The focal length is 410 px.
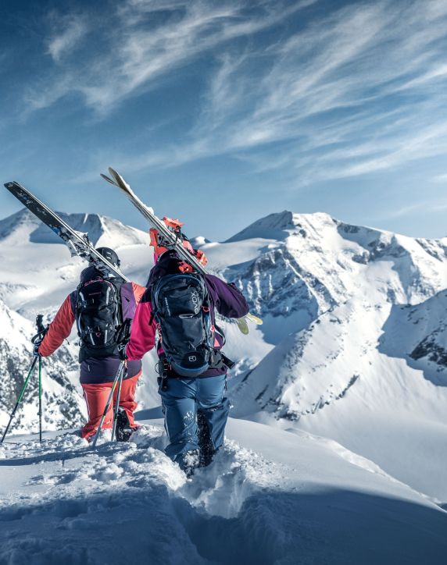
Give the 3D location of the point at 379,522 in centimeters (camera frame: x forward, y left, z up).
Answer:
(326, -124, -192)

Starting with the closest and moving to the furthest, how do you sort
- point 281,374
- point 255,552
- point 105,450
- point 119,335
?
point 255,552 < point 105,450 < point 119,335 < point 281,374

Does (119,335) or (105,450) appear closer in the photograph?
(105,450)

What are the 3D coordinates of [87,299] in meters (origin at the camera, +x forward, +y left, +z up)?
(5.93, 1.97, -0.24)

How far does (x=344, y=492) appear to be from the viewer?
394 centimetres

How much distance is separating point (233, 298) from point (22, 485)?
9.59 feet

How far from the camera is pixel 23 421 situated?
3931 centimetres

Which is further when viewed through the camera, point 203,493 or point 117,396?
point 117,396

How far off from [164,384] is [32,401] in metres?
45.1

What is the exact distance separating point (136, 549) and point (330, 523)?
148cm

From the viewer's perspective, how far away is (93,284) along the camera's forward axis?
19.6 feet

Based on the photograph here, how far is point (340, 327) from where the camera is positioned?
251ft

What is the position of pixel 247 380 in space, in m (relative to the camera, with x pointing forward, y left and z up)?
(74.06, -4.32, -17.77)

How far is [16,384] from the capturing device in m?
43.8

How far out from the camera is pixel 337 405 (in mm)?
68688

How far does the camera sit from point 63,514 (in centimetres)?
306

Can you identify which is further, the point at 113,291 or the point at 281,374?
the point at 281,374

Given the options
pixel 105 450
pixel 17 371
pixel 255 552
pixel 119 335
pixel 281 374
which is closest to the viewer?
pixel 255 552

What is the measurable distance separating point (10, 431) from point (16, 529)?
36.1 meters

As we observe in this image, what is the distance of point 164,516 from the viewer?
9.72ft

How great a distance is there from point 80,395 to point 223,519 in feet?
202

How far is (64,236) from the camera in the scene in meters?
9.77

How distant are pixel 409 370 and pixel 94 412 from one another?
3256 inches
